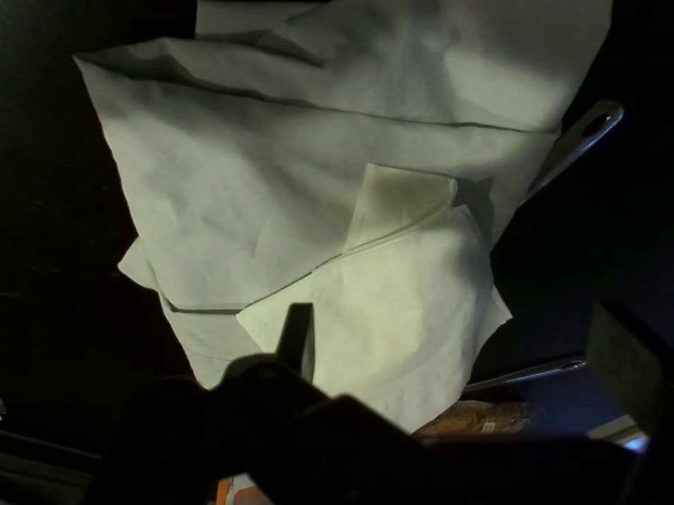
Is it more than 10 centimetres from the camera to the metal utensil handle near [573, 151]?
Yes

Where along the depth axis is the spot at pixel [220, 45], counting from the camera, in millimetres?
247 millimetres

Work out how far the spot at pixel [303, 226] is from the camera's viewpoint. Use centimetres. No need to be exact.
31 centimetres

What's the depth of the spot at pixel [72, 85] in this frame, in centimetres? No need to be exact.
27 centimetres

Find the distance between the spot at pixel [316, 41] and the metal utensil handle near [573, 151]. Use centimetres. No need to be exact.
16 centimetres

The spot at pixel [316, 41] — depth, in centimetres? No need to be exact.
24 centimetres

